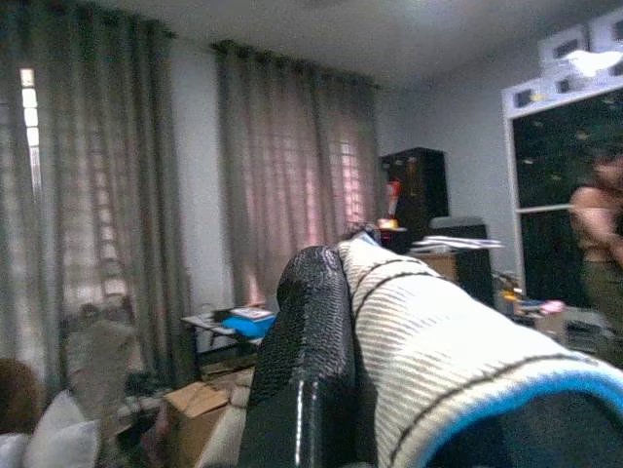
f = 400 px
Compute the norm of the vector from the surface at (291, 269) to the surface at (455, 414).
1.7 inches
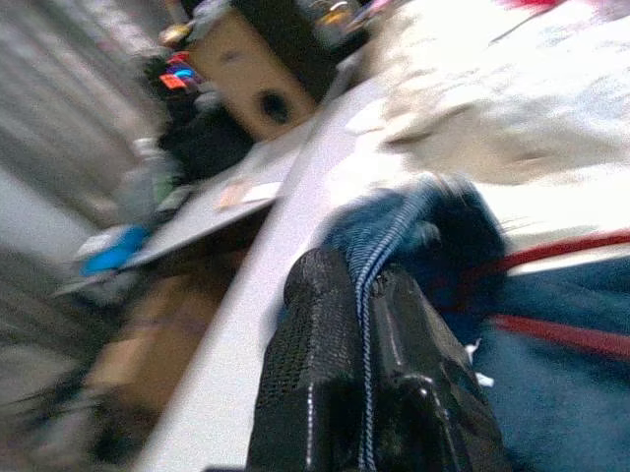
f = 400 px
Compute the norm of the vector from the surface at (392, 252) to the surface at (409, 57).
16.9 inches
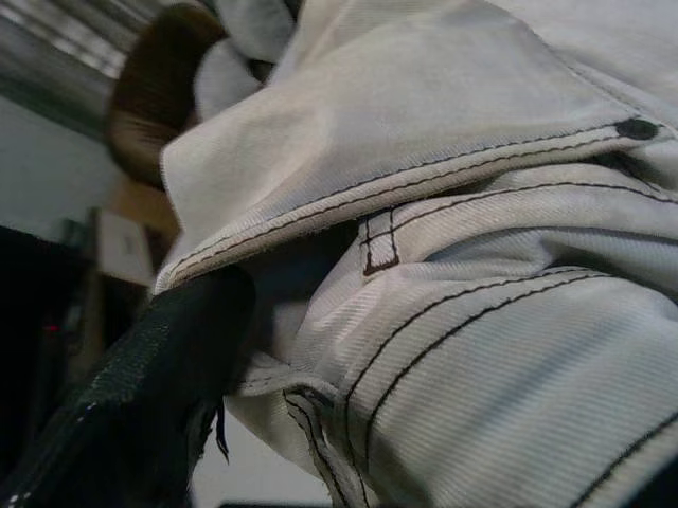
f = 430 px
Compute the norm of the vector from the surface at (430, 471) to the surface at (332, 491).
1.0 inches
